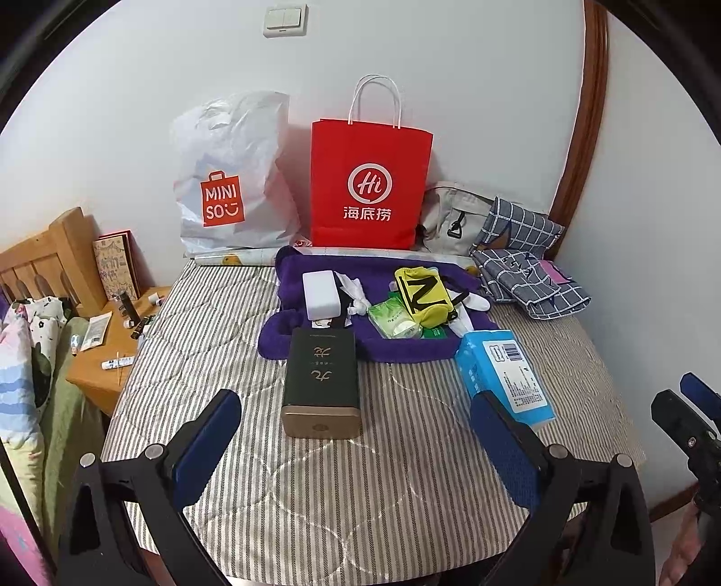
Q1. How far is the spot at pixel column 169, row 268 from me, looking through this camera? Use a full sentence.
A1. The photo places the spot at pixel column 169, row 268 at a depth of 0.685 meters.

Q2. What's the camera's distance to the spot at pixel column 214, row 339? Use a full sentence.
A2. In camera coordinates, the spot at pixel column 214, row 339 has a depth of 0.383 meters.

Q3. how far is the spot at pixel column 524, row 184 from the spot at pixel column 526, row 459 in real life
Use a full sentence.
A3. The direct distance between the spot at pixel column 526, row 459 and the spot at pixel column 524, row 184 works out to 0.801 meters.

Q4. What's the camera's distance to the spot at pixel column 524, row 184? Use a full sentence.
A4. The depth of the spot at pixel column 524, row 184 is 0.611 meters.

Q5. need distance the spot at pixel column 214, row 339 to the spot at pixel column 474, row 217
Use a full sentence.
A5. The spot at pixel column 474, row 217 lies at a distance from the spot at pixel column 214, row 339 of about 0.562 meters.

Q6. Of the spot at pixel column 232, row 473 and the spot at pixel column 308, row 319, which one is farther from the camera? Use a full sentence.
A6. From the camera's viewpoint, the farther of the spot at pixel column 308, row 319 and the spot at pixel column 232, row 473 is the spot at pixel column 308, row 319.

